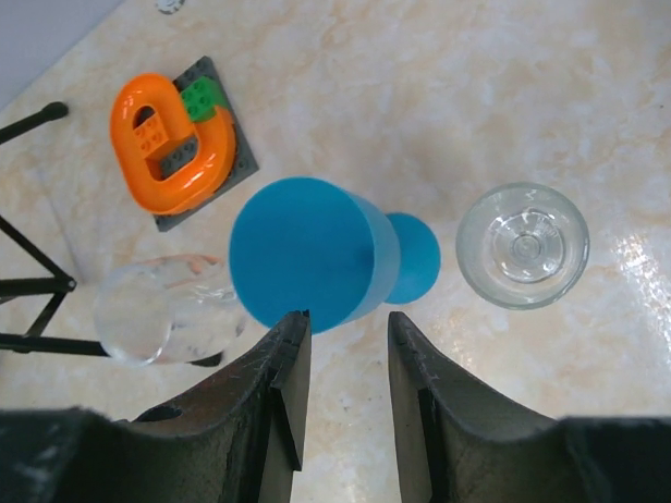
### Work out whether the blue goblet seen at (304, 252) or the spot at (615, 39) is the more distant one.
[A] the blue goblet seen at (304, 252)
[B] the spot at (615, 39)
B

### Need depth of the spot at (180, 356) from the camera.
[A] 58.1 centimetres
[B] 28.0 centimetres
B

### how far away is the spot at (662, 388) from the camera in this shot
[A] 116.0 centimetres
[B] 59.9 centimetres
[C] 31.0 centimetres
[D] 224.6 centimetres
C

### Is the spot at (137, 182) or is the spot at (560, 91) the farther one from the camera?
[A] the spot at (560, 91)
[B] the spot at (137, 182)
B

### How far off is the spot at (251, 125) from whoever took this picture?
[A] 156.3 centimetres
[B] 83.9 centimetres
[C] 291.4 centimetres
[D] 45.0 centimetres
D

### what depth is the spot at (387, 383) at
[A] 56.3 centimetres
[B] 39.3 centimetres
B

